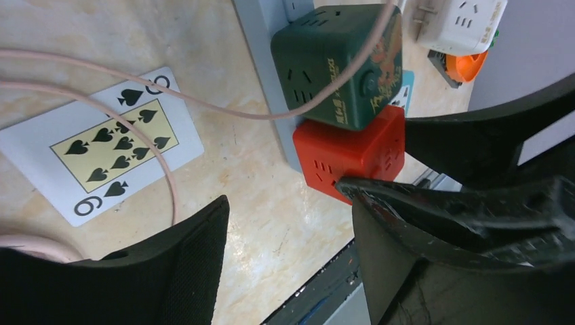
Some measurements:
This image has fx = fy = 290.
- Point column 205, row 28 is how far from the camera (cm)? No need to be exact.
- 18 cm
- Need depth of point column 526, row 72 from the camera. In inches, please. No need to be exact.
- 21 in
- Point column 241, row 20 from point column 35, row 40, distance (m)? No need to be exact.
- 0.11 m
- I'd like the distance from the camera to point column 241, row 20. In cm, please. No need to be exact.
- 19 cm
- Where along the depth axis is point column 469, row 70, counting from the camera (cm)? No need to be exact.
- 42 cm
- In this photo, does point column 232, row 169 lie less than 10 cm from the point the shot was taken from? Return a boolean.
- False
